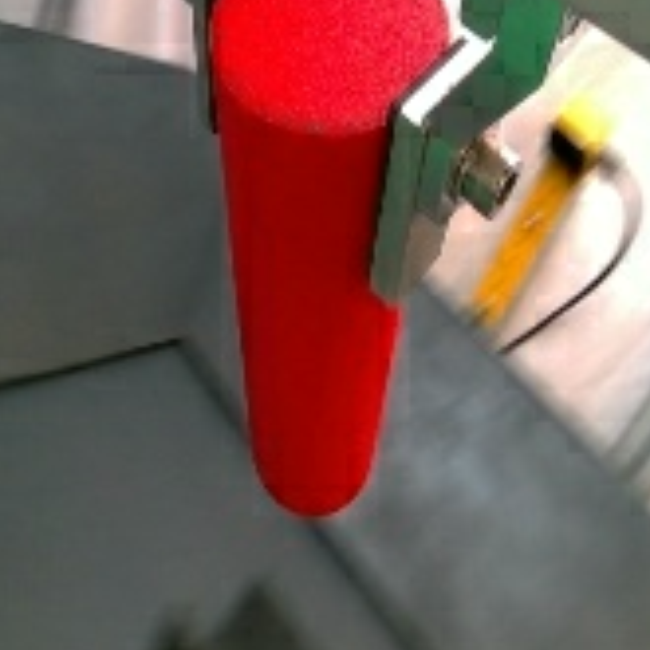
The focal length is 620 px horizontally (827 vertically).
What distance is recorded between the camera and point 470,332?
1.965 feet

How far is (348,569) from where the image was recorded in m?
0.529

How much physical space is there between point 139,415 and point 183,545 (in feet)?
0.342

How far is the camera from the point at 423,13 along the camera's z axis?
0.124 metres

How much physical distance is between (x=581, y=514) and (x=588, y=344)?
15.5cm

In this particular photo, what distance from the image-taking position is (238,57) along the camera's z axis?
11.8cm

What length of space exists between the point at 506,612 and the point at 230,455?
245 mm

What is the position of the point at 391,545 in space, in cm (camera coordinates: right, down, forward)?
(5.5, 13.9, 52.8)

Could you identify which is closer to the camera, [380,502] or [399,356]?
[380,502]

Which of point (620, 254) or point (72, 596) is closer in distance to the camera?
point (72, 596)

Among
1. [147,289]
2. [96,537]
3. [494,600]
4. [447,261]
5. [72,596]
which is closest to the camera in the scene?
[72,596]

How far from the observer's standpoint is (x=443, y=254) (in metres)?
0.686

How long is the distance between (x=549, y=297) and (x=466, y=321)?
0.114 m

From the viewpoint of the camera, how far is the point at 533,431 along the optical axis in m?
0.564

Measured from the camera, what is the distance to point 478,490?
1.787ft

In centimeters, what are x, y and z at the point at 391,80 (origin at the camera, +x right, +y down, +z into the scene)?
(1.2, -3.4, 11.6)

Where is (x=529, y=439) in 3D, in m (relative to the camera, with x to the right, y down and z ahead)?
(0.179, 0.075, 0.561)

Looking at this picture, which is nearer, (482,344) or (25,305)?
(25,305)

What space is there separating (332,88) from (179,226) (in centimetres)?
50.8

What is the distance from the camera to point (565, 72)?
62.4 cm

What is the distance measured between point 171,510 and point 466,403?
272mm

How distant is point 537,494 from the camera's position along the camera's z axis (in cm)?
54.4

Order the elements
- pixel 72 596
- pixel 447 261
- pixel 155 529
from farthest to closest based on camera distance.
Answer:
pixel 447 261 > pixel 155 529 > pixel 72 596
